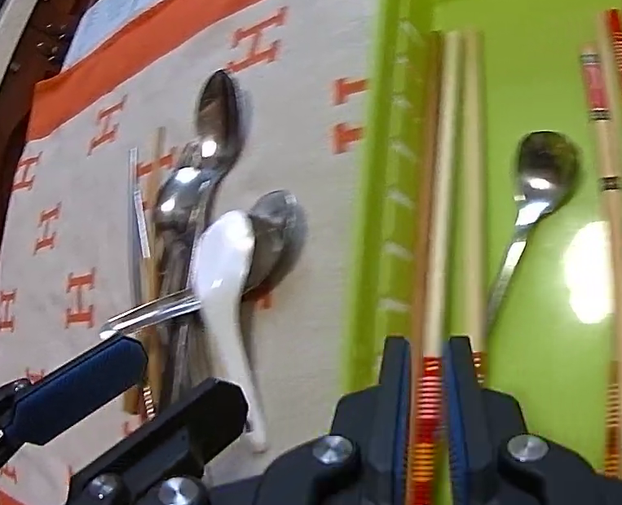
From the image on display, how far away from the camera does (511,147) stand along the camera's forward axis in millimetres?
182

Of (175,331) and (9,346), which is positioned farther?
(9,346)

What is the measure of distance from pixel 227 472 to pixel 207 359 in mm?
58

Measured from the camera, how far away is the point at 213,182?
0.278 meters

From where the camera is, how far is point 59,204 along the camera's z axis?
1.347ft

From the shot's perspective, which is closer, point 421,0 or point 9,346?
point 421,0

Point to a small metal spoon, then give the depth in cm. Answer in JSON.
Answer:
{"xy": [541, 174], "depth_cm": 16.2}

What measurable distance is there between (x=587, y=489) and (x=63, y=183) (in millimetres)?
459

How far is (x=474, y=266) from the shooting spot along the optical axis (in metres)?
0.175

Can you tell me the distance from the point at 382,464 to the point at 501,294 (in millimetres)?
110

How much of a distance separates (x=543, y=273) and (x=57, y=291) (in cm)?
36.2

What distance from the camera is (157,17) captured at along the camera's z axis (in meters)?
0.400

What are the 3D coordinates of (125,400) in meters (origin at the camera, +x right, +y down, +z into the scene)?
(-0.118, 0.090, 0.286)

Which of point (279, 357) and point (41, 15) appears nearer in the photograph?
point (279, 357)

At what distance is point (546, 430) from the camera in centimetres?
14.9

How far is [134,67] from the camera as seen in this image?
393 mm

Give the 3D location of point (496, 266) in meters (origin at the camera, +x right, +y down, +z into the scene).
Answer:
(0.068, 0.006, 0.175)

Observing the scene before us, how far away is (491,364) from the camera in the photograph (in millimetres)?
167

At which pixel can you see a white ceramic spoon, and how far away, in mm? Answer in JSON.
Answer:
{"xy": [223, 280], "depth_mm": 231}
